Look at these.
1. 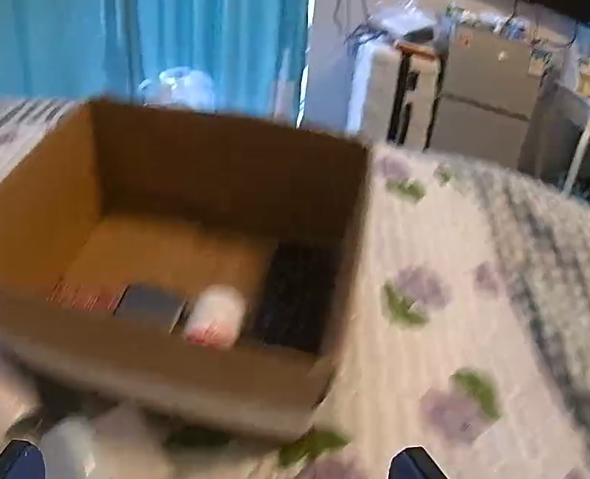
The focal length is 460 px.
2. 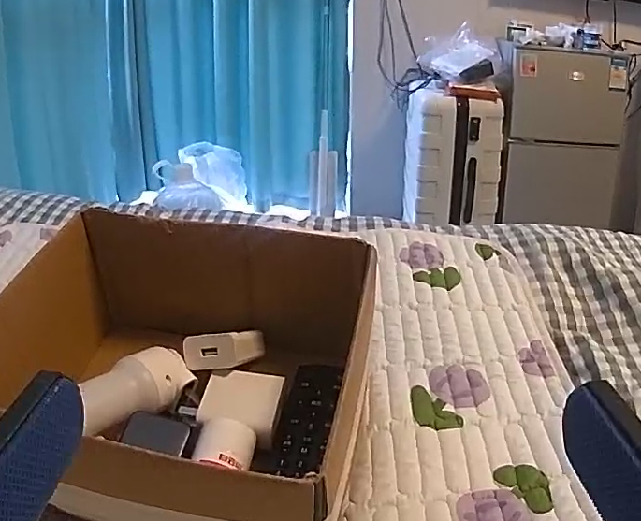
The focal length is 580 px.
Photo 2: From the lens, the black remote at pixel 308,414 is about 0.367 meters away.
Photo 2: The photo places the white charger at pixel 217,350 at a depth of 0.382 meters.
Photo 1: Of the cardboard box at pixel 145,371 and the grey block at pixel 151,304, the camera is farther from the grey block.
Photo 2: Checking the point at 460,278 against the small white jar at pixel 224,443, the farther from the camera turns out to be the point at 460,278.
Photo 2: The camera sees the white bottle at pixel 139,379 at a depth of 0.351 meters.
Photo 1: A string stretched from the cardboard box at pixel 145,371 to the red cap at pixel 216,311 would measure 0.080 meters.
